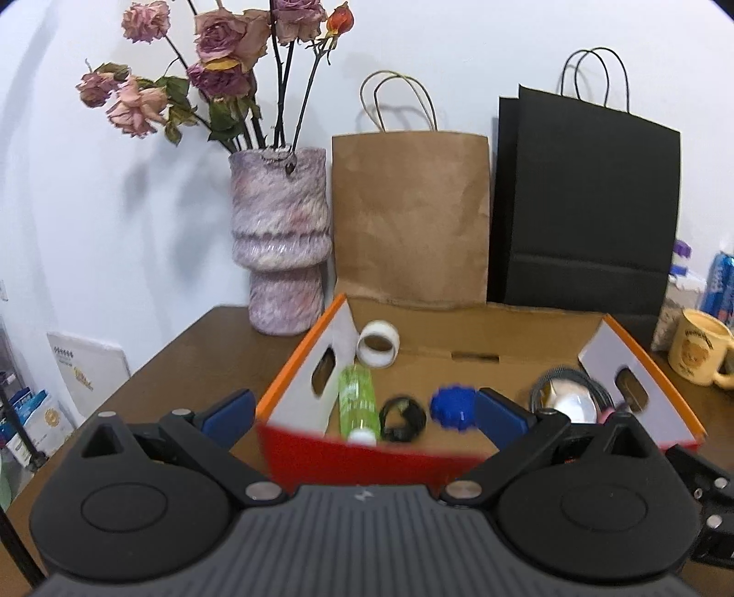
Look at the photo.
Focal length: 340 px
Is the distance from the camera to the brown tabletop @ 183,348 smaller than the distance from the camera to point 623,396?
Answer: nope
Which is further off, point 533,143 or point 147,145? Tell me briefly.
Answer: Point 147,145 lies farther out.
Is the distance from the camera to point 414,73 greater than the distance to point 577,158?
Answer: yep
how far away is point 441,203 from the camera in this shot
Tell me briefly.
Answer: Estimated at 40.4 centimeters.
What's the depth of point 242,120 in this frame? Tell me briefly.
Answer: Roughly 34.7 centimeters.
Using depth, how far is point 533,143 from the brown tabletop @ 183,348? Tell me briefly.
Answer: The distance is about 50.2 centimeters.
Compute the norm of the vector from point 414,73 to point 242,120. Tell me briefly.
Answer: ~24.4 centimeters
